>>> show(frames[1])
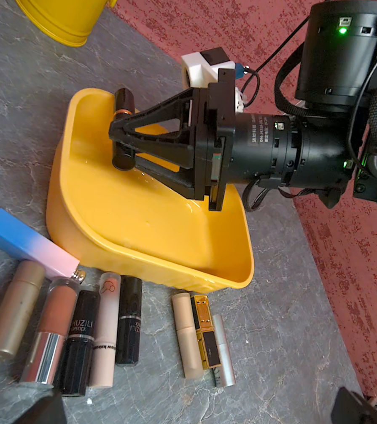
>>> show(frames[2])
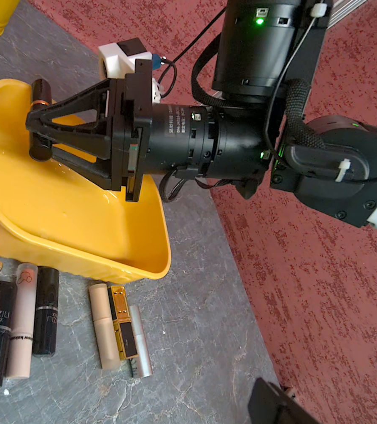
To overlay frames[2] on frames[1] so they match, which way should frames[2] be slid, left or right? right
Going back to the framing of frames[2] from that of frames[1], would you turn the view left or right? right
